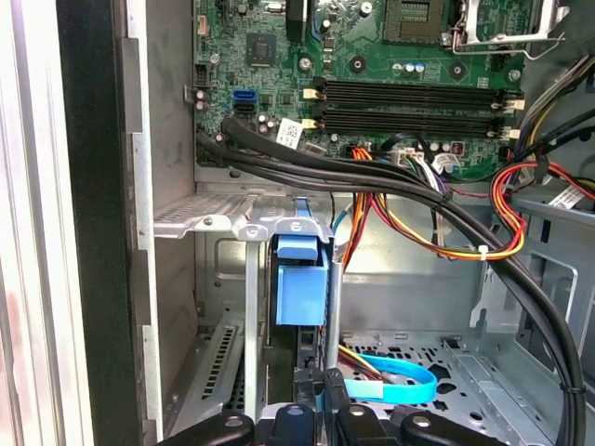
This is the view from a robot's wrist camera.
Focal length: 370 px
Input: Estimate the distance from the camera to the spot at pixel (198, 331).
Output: ~30.4 centimeters
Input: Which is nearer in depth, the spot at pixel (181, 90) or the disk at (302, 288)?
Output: the disk at (302, 288)
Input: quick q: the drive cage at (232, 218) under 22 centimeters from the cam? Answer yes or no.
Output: yes
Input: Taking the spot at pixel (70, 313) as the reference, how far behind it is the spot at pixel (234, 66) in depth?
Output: ~12.8 centimeters
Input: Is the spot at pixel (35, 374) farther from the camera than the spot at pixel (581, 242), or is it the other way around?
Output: the spot at pixel (581, 242)
